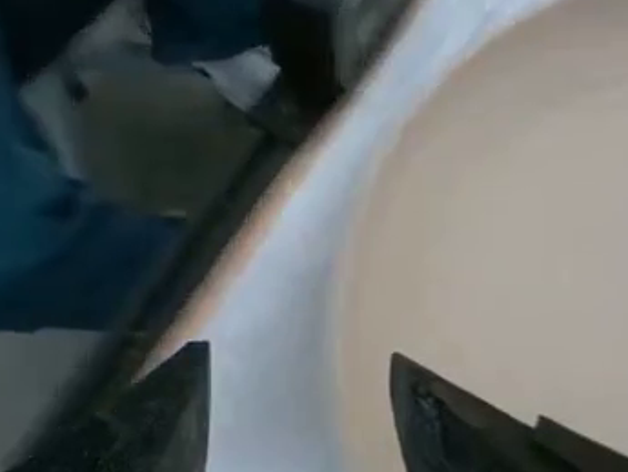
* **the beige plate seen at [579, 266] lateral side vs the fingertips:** right
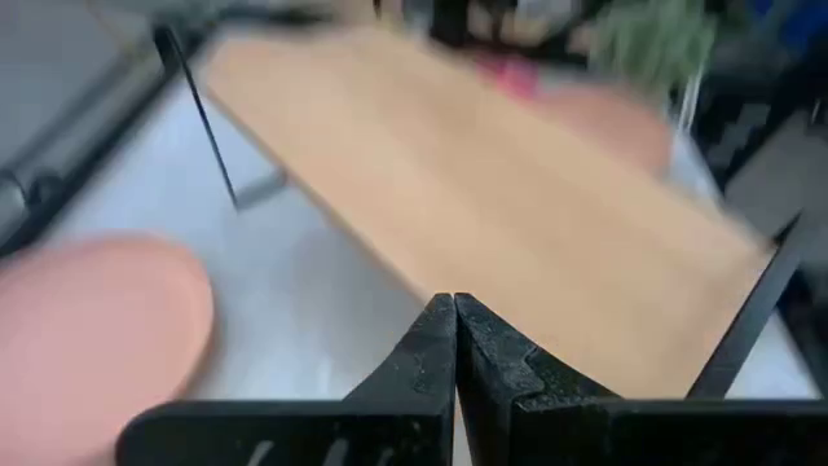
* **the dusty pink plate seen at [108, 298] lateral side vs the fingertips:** left
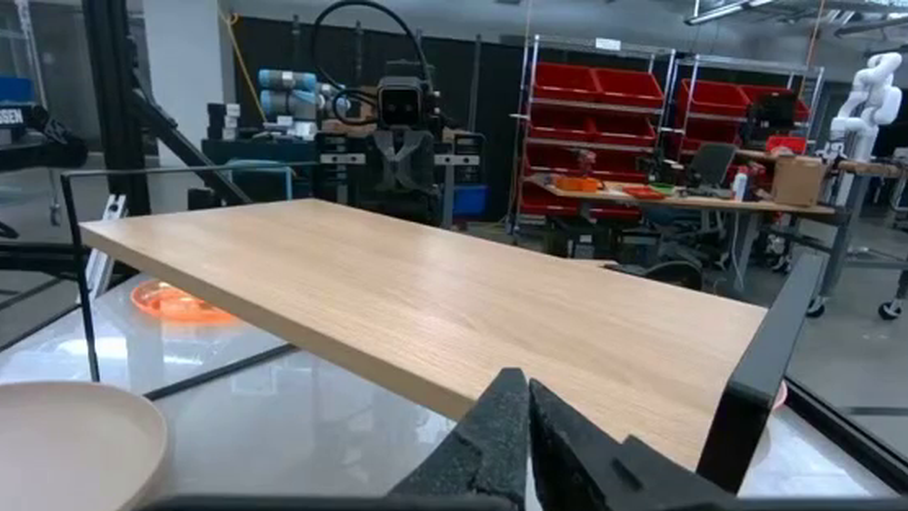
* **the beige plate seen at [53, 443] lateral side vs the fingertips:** left
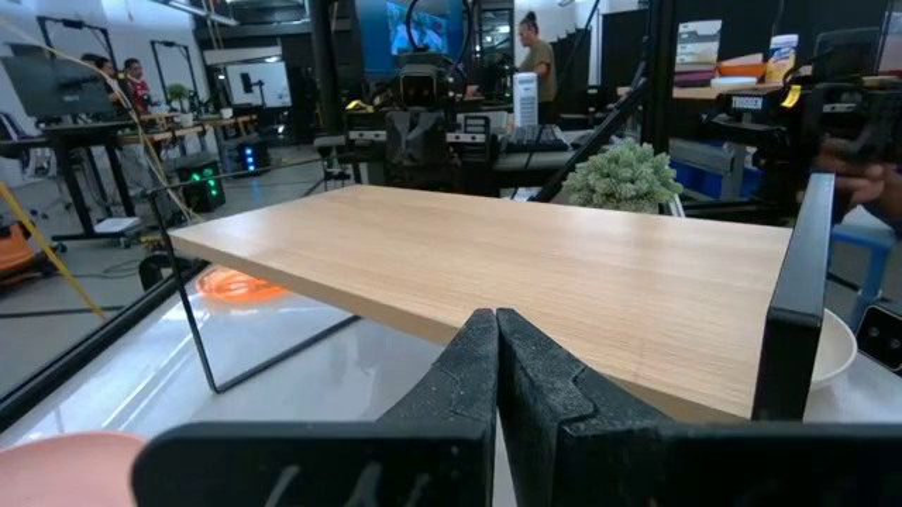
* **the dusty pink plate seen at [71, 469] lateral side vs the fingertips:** left
